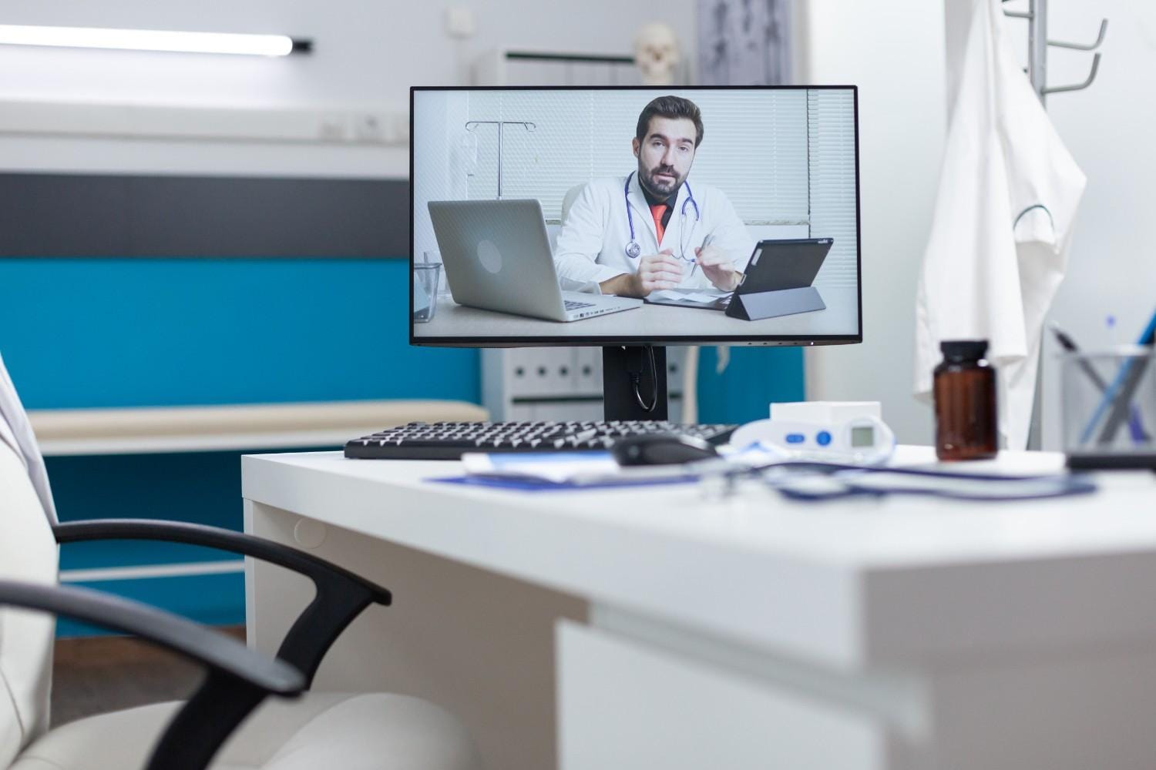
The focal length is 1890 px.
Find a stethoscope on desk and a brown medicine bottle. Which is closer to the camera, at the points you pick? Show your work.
Stethoscope on desk: at (889, 483), depth ≈ 156.6 cm
Brown medicine bottle: at (966, 402), depth ≈ 178.8 cm
Depths: 156.6 < 178.8
Closer: stethoscope on desk
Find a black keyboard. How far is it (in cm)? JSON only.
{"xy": [509, 437], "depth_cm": 194.7}
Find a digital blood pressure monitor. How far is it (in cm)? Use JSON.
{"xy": [821, 440], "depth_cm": 181.1}
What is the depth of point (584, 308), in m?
2.297
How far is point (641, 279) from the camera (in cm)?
229.9
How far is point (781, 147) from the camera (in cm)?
233.3
